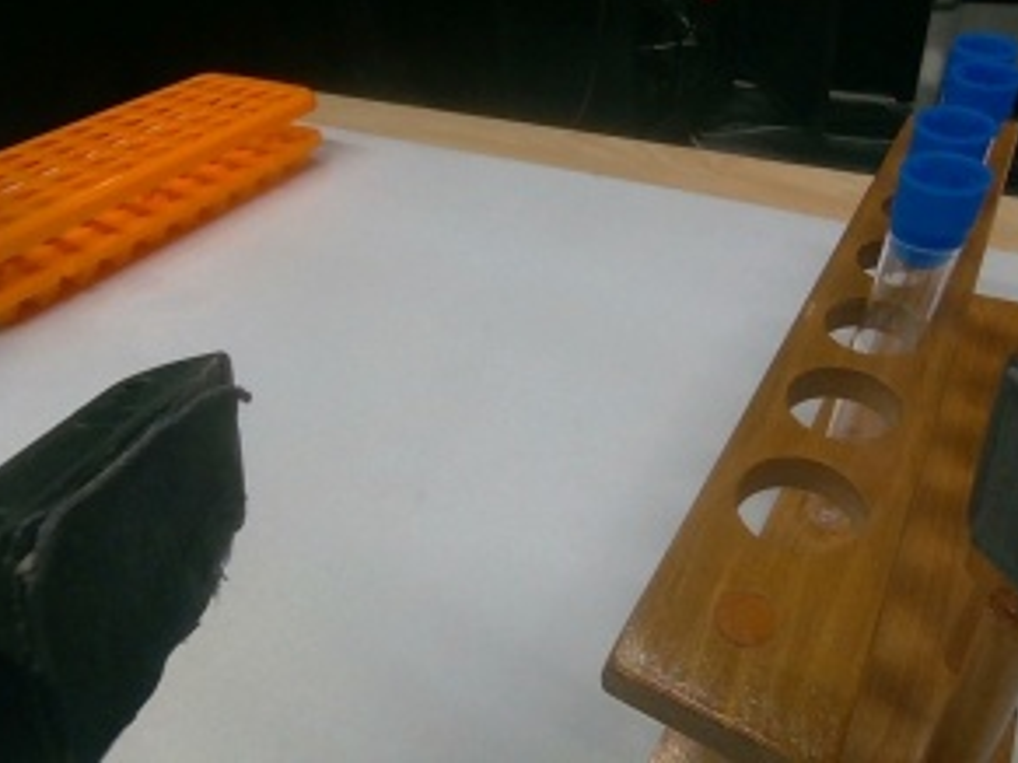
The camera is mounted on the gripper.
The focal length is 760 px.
[request] Were the photo reflected across its vertical midline, where would the blue cap seen at (942, 176) end up, right or left?
[reply] left
[request] If you stood in front of the camera facing into its lens, which hand would be on the side of the orange rack seen at (92, 194): right or left?
[reply] right
